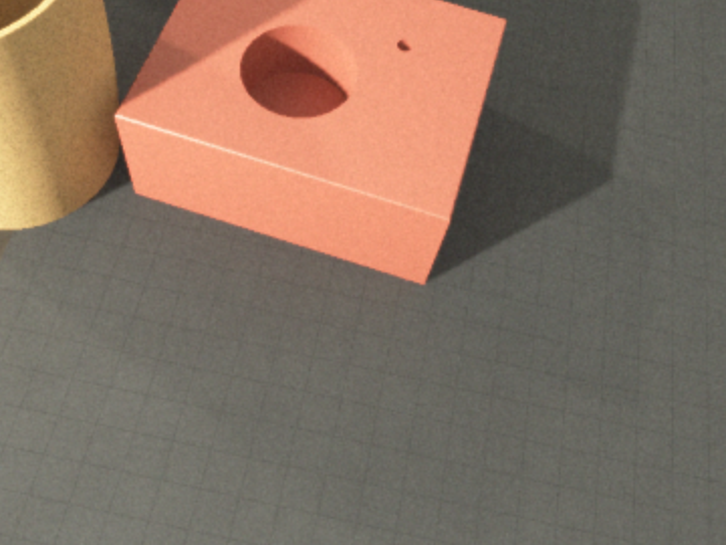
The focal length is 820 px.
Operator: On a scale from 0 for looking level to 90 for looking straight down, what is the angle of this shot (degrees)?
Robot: 64°
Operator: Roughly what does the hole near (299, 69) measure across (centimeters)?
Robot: 4 centimetres
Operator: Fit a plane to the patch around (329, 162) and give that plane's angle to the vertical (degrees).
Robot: 90°
